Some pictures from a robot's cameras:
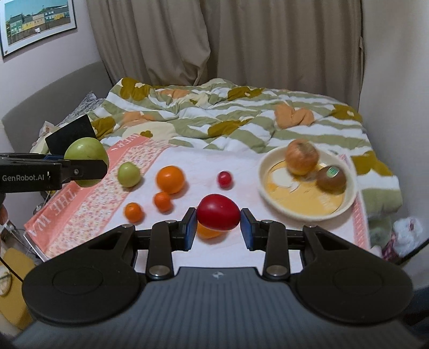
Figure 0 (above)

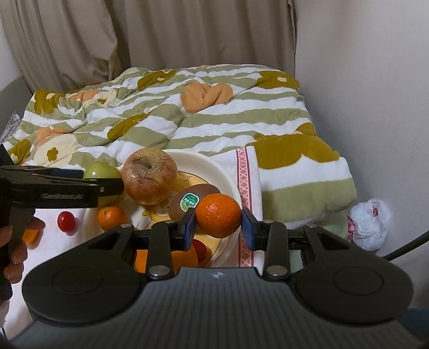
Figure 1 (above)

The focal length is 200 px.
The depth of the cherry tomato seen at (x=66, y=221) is 0.23 m.
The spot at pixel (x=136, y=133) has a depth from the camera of 0.62 m.
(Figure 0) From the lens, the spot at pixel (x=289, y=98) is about 1.15 m away.
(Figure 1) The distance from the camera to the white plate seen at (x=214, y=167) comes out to 0.26 m.
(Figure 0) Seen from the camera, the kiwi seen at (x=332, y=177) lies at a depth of 0.32 m.
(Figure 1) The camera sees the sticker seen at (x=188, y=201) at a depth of 0.21 m.
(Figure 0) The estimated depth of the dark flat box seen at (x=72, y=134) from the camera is 0.87 m.
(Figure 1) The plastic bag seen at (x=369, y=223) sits 0.45 m from the camera.
